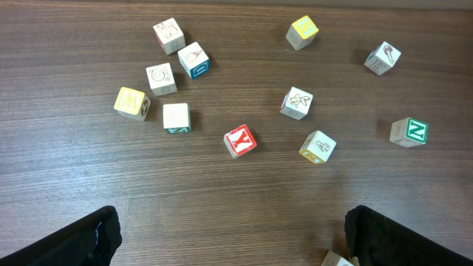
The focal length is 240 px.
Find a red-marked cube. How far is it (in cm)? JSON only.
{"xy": [239, 140], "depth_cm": 29.1}
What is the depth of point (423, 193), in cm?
32.9
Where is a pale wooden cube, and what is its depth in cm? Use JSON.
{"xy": [383, 58], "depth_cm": 33.8}
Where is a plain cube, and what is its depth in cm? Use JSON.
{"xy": [194, 60], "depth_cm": 30.9}
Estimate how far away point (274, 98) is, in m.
0.34
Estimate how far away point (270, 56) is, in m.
0.35
